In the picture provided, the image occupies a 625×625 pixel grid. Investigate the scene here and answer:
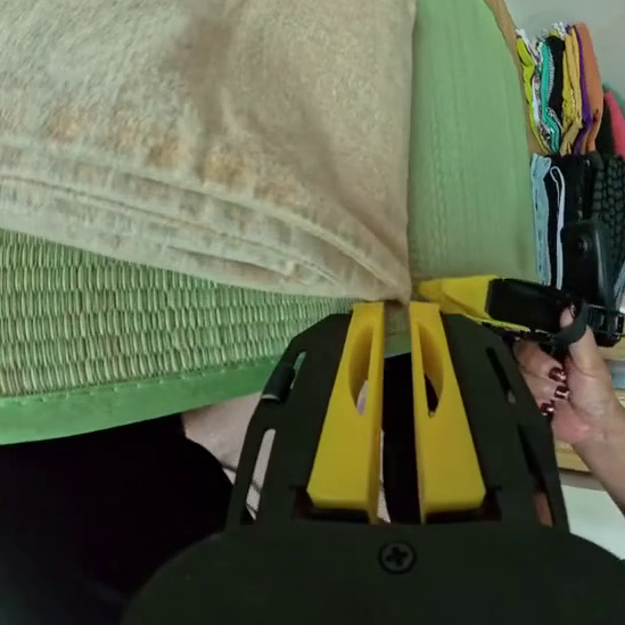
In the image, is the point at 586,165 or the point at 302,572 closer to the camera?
the point at 302,572

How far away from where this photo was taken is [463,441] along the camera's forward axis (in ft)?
0.22

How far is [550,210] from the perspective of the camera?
54.2 cm

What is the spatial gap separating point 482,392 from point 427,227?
0.19 metres

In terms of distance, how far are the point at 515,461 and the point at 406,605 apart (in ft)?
0.13

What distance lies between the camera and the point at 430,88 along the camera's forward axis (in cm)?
24.5

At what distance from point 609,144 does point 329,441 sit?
1.29 m

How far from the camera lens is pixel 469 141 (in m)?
0.30

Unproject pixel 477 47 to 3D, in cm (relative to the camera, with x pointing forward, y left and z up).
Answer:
(33.8, -21.8, 40.7)

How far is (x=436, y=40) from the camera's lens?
0.837 feet

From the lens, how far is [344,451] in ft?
0.23

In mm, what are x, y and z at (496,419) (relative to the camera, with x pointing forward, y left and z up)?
(68, -45, -27)

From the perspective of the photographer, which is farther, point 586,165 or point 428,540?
point 586,165

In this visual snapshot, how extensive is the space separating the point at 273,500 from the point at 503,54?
2.557 ft

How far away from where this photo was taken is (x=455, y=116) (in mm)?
276

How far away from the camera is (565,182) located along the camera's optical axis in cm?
51.1

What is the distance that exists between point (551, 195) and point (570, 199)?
0.05m

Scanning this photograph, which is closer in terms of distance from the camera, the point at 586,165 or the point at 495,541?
the point at 495,541

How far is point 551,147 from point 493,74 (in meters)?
0.49

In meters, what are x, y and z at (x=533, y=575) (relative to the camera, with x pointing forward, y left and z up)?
(0.034, -0.034, -0.046)

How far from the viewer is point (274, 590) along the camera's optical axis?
0.143 ft
